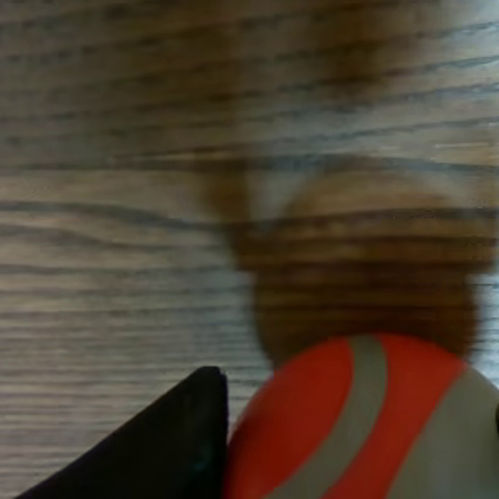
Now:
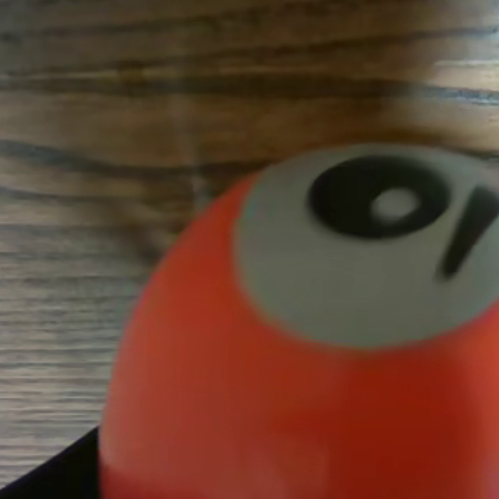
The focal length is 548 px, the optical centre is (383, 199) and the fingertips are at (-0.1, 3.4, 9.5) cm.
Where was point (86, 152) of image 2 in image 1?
[166, 212]
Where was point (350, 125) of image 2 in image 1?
[371, 190]
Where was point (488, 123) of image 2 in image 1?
[476, 188]
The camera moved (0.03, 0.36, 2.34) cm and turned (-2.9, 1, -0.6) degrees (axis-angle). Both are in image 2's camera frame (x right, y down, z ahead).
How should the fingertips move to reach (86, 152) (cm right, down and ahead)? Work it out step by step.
In image 1: (166, 212)
Lens distortion: small
With the camera's turn undone = (166, 212) rotated by (2.9, -1, 0.6) degrees = (155, 182)
Disparity in x = 155 − 86 = 69 px
Pixels from centre = 155 − 383 = -228 px
Depth = (focal length × move right − pixels from centre × move ahead) ÷ disparity = (548 × 0.03 − (-228) × 2.34) ÷ 69 = (16.44 − (-533.52)) ÷ 69 = 549.96 ÷ 69 = 8.0 cm
Right of the camera = (x − centre x) × depth ÷ focal length = (86 − 383) × 8.0 ÷ 548 = -4.3 cm
Down from the camera = (y − centre y) × depth ÷ focal length = (152 − 199) × 8.0 ÷ 548 = -0.7 cm
Offset = (right, down, depth) − fingertips = (-4.3, -0.7, 8.0) − (-0.1, 3.4, 9.5) = (-4.2, -4.1, -1.5) cm
Is that point where the fingertips would close? no
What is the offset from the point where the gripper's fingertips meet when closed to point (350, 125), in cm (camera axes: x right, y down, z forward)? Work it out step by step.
In image 1: (371, 190)
Lens distortion: small
With the camera's turn undone = (371, 190) rotated by (2.9, -1, 0.6) degrees = (362, 162)
Disparity in y = 162 − 125 = 37 px
Pixels from centre = 162 − 199 = -37 px
Depth = (focal length × move down − pixels from centre × move ahead) ÷ disparity = (548 × 0.36 − (-37) × 2.34) ÷ 37 = (197.28 − (-86.58)) ÷ 37 = 283.86 ÷ 37 = 7.7 cm
Right of the camera = (x − centre x) × depth ÷ focal length = (350 − 383) × 7.7 ÷ 548 = -0.5 cm
Down from the camera = (y − centre y) × depth ÷ focal length = (125 − 199) × 7.7 ÷ 548 = -1.0 cm
Offset = (right, down, depth) − fingertips = (-0.5, -1.0, 7.7) − (-0.1, 3.4, 9.5) = (-0.4, -4.4, -1.8) cm
Is that point where the fingertips would close? no
